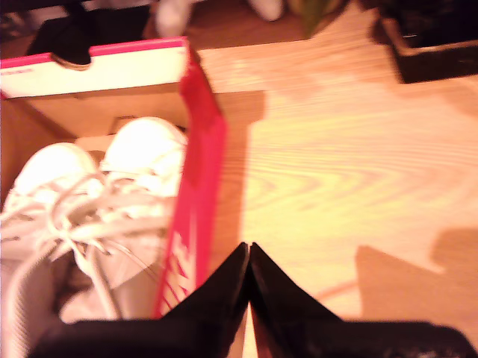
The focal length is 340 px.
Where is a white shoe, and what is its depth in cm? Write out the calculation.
Pixel: (173, 13)
Edges: (155, 18), (189, 18)
Size in the image = 189 − 155 = 34 px
Real size ≈ 4.2 cm
Depth = focal length × real size / size in the image = 340 × 4.2 / 34 = 42.0 cm
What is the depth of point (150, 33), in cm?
45.4
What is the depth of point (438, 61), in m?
0.296
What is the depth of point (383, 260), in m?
0.251
